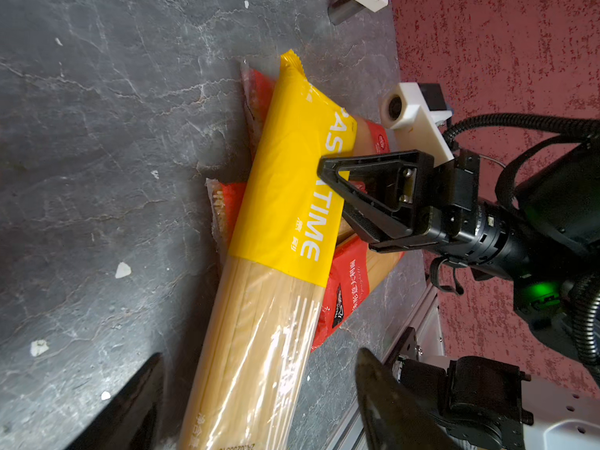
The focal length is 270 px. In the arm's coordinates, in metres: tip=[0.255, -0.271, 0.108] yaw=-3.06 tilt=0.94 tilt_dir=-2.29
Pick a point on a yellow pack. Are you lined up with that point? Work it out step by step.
Yellow pack: at (291, 209)
Spot straight below the gripper: (144, 318)
Offset right in the picture ~ 0.080 m
Offset up in the picture ~ 0.066 m
Picture right, in the arm's axes = (cos(yaw), sin(yaw)) = (cos(-3.06), sin(-3.06)) = (-0.997, -0.082)
Picture up, in the arm's axes = (-sin(yaw), cos(yaw)) = (0.082, -0.997)
Move = offset right * picture right + offset up * picture up = 0.080 * (-0.997, -0.082) + 0.066 * (0.082, -0.997) = (-0.074, -0.072) m
New position = tip + move = (0.255, -0.271) + (-0.074, -0.072) = (0.181, -0.343) m
Length of the move = sqrt((-0.074)**2 + (-0.072)**2) = 0.103 m
Lined up (within 0.02 m)? 0.103 >= 0.02, so no
